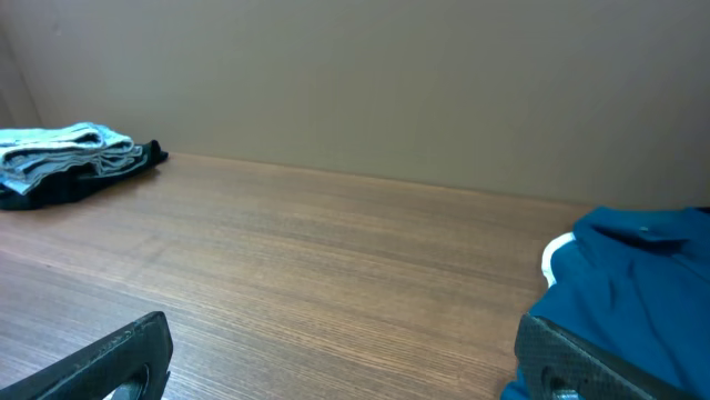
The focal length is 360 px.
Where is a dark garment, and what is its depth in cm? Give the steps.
Position in the image: (74, 183)
Edge pixels: (79, 166), (88, 195)
Apparent size = sqrt((88 - 79)^2 + (195 - 166)^2) = 30 px
True size ≈ 4.8 cm
Distance from the camera = focal length * true size / apparent size = 360 * 4.8 / 30 = 57.6 cm
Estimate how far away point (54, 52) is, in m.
0.768
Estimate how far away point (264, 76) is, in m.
0.633
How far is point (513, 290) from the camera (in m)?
0.380
